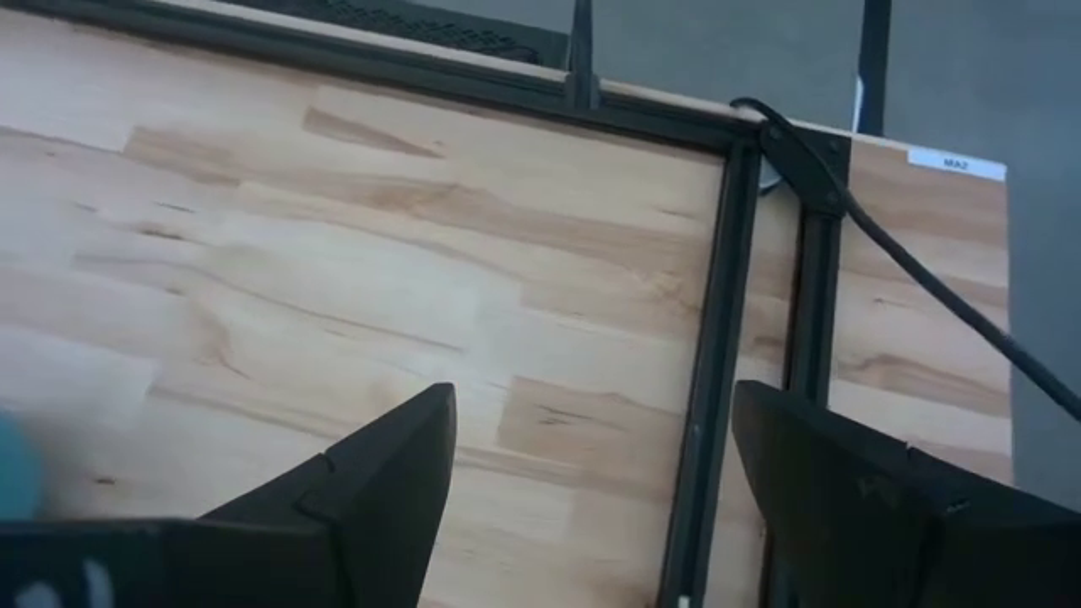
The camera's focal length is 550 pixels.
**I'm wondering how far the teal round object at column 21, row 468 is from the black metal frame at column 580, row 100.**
Around 39.8 centimeters.

